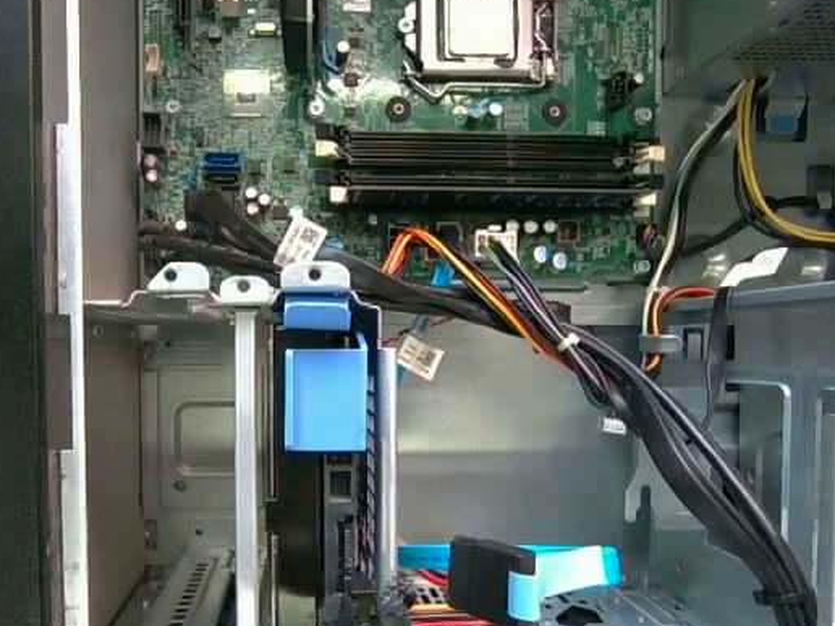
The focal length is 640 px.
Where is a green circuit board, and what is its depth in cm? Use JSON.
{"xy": [193, 80], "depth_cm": 29.6}
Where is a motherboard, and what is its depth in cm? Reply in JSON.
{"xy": [474, 112], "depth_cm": 29.9}
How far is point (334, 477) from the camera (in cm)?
17.0
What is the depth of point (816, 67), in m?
0.285
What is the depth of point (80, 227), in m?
0.150
